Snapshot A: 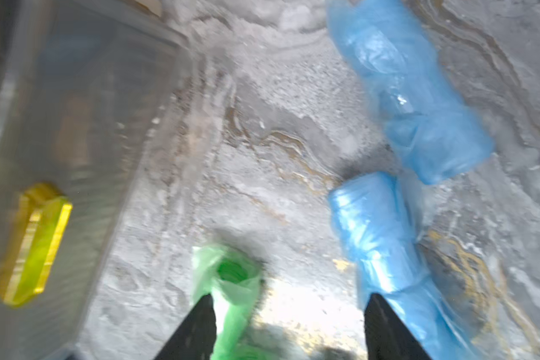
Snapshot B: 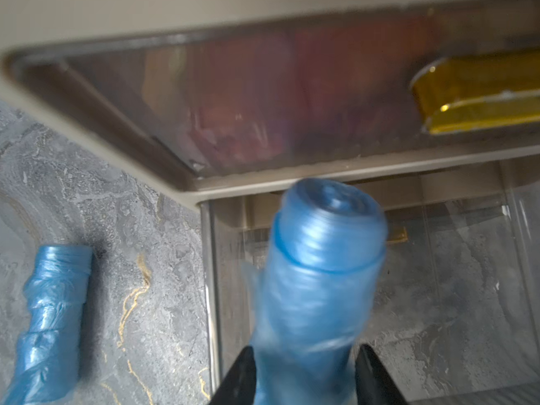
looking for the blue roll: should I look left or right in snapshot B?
left

